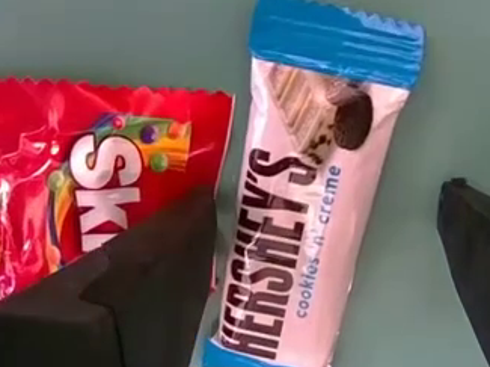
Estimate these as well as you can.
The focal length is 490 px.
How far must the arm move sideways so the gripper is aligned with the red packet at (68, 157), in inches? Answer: For the red packet at (68, 157): 2.3 inches to the left.
